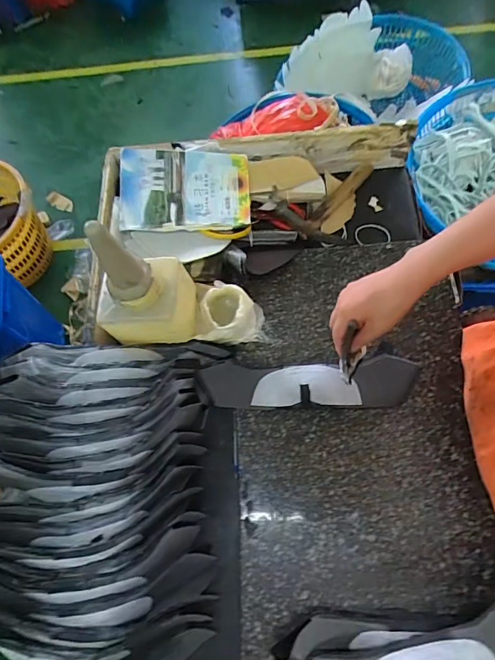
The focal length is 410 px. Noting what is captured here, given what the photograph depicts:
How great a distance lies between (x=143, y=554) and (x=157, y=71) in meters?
1.913

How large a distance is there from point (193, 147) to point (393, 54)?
75.7 cm

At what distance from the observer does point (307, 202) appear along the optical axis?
28.68 inches

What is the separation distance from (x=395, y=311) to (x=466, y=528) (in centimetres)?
29.9

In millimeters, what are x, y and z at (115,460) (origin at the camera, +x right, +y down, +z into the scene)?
(-160, 158, 479)

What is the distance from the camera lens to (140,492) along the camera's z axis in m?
0.487

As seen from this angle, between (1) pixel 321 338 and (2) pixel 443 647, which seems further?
(1) pixel 321 338

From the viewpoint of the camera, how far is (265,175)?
766 mm

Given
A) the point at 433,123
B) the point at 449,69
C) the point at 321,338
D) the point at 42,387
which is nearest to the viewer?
the point at 42,387

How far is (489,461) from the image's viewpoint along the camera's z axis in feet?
1.467

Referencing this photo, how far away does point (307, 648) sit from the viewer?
1.434ft

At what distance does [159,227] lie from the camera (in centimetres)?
66.4

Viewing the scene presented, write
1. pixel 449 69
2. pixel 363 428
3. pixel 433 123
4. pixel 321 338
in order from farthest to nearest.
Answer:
pixel 449 69
pixel 433 123
pixel 321 338
pixel 363 428

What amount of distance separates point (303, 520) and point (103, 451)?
10.88 inches

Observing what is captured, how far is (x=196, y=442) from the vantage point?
1.877ft

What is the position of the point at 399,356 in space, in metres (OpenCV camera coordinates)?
(0.226, 0.041, 0.611)

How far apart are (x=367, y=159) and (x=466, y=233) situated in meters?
0.367

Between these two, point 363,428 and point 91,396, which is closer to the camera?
point 91,396

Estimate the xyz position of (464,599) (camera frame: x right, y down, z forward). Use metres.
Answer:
(0.265, 0.331, 0.479)

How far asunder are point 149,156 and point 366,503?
62.5cm

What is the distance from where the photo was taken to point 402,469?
1.791 ft

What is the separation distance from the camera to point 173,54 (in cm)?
183.9

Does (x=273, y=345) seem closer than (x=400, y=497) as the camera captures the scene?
No
